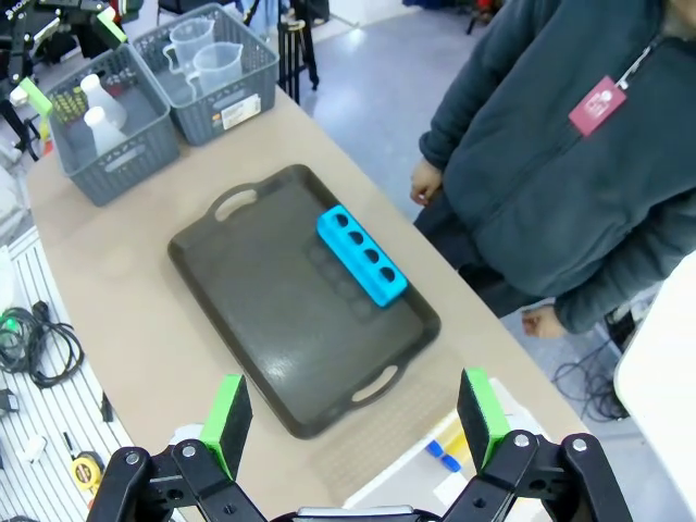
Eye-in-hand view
Which one's further back, the flasks at pixel (98, 113) or the spot at pixel (76, 361)?

Farther: the spot at pixel (76, 361)

Does the spot at pixel (560, 471) lie farther from the camera than the rack at pixel (360, 253)? Answer yes or no.

No.

Which is nearer in depth, the spot at pixel (691, 274) or the spot at pixel (485, 345)?

The closer one is the spot at pixel (485, 345).

How far is the flasks at pixel (98, 113) away from the rack at pixel (360, 253) in cm?

I get 52.6 centimeters.

